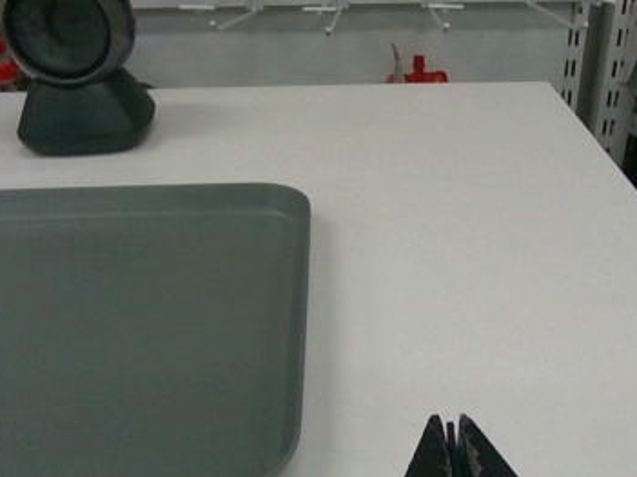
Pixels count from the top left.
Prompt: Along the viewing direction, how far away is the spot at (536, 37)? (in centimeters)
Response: 116.6 cm.

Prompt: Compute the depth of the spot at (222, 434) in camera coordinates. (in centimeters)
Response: 29.5 cm.

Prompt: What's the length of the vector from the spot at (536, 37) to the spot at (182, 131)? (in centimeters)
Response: 75.6 cm.

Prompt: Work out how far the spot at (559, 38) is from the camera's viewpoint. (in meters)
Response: 1.167 m.

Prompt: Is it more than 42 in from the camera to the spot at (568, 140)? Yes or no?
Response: No.

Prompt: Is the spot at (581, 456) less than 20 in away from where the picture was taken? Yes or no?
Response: Yes.

